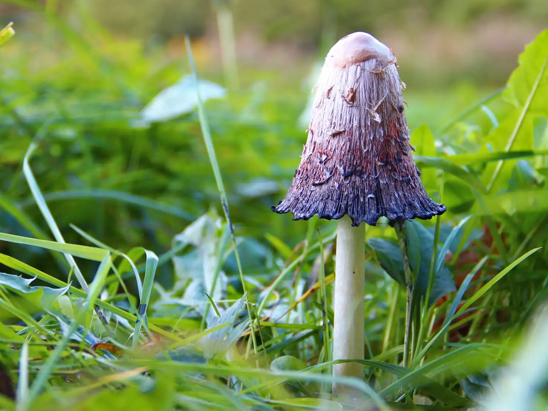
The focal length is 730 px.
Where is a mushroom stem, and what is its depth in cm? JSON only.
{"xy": [349, 301], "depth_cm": 23.6}
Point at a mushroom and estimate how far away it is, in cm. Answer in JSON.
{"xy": [358, 172], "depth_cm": 22.7}
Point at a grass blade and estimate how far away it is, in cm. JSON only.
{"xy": [47, 214], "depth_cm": 25.5}
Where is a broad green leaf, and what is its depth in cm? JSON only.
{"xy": [542, 74], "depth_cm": 28.0}
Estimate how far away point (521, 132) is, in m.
0.287
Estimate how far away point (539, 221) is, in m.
0.267
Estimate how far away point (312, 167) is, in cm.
23.5
